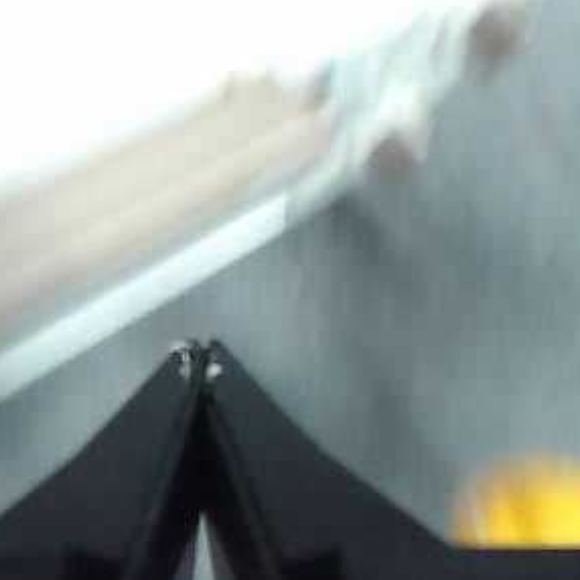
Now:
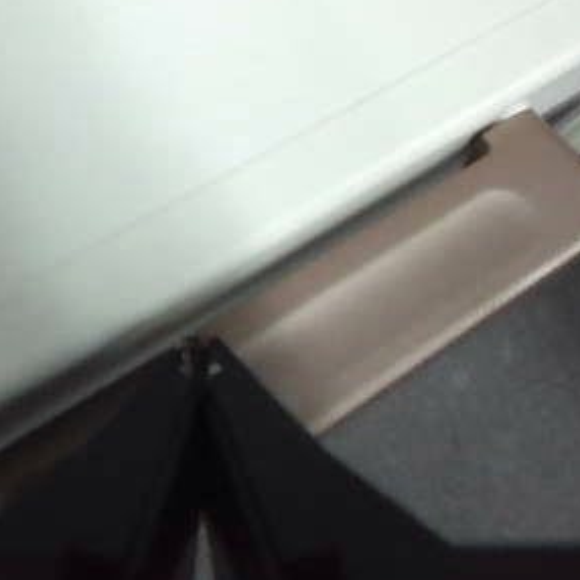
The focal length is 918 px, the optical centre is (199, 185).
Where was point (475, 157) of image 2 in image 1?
[228, 95]
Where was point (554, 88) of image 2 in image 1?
[284, 48]
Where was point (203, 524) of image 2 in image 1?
on the gripper
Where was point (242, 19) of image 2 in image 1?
out of view
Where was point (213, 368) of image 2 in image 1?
on the gripper
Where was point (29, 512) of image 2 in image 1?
on the gripper
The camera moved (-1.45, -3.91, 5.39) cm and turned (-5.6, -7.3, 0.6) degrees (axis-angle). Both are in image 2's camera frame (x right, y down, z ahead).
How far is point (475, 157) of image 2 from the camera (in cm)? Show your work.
Match in image 1: (228, 95)
Lens distortion: small
With the camera's turn undone = (228, 95) rotated by (5.6, 7.3, -0.6) degrees = (346, 0)
Parallax in y = 0 − 157 = -157 px
Pixels from centre = 0 − 185 = -185 px
Depth = (focal length × move down − pixels from centre × move ahead) / parallax = (918 × (-3.91) − (-185) × 5.39) / (-157) = (-3589.38 − (-997.15)) / (-157) = -2592.23 / (-157) = 16.5 cm
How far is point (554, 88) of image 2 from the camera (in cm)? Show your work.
Match in image 1: (284, 48)
Lens distortion: small
With the camera's turn undone = (284, 48) rotated by (5.6, 7.3, -0.6) degrees = (405, -51)
Parallax in x = 405 − 554 = -149 px
Pixels from centre = 405 − 199 = 206 px
Depth = (focal length × move right − pixels from centre × move ahead) / parallax = (918 × (-1.45) − 206 × 5.39) / (-149) = (-1331.1 − 1110.34) / (-149) = -2441.44 / (-149) = 16.4 cm
